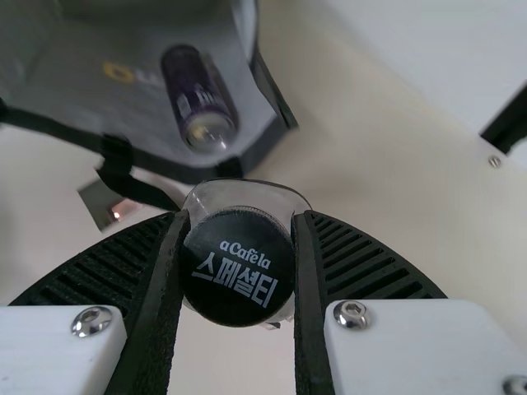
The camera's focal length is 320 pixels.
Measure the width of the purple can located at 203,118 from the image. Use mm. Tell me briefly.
Somewhere near 55 mm.

